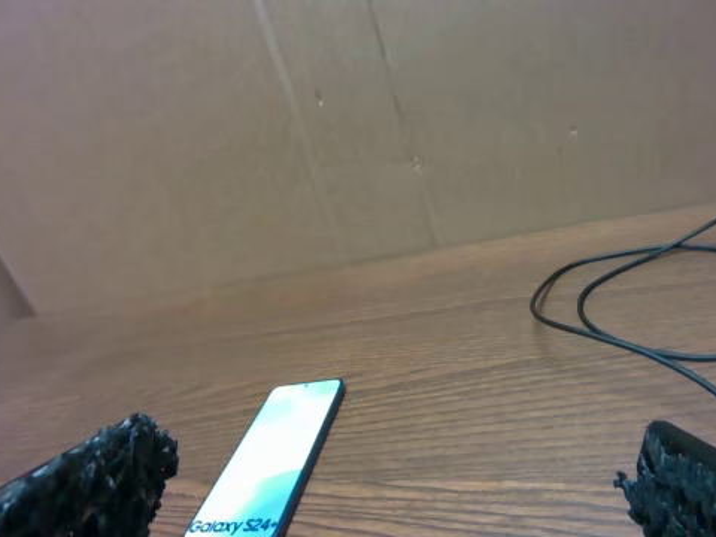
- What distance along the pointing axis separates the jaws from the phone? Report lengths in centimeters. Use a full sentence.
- Depth-wise, along the approach, the phone lies in front of the fingers by 17.1 centimeters.
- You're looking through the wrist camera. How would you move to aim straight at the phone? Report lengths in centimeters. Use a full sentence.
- The in-plane displacement between the gripper axis and the phone amounts to 10.8 centimeters to the left and 21.7 centimeters down.
